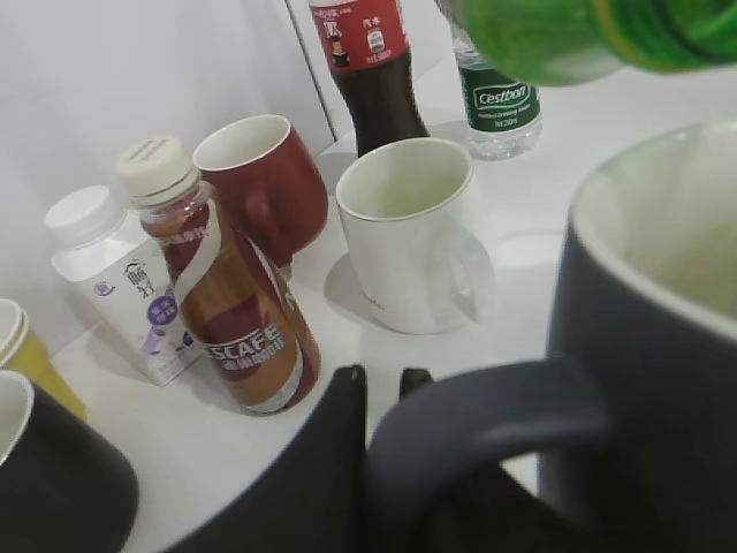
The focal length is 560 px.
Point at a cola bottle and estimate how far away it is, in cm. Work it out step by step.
Location: (369, 69)
Opposite edges: (334, 79), (410, 56)
Size in the image = sqrt((410 - 334)^2 + (79 - 56)^2) = 79 px
Physical size ≈ 5.7 cm
Depth = focal length * physical size / size in the image = 560 * 5.7 / 79 = 40.4 cm
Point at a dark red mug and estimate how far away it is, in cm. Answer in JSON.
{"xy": [260, 179], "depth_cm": 39.9}
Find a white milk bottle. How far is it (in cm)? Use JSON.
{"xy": [109, 277], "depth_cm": 32.1}
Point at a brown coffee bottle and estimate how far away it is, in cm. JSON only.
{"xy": [223, 289], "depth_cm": 27.5}
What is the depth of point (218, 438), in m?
0.322
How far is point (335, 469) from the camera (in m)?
0.079
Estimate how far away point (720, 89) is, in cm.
45.8
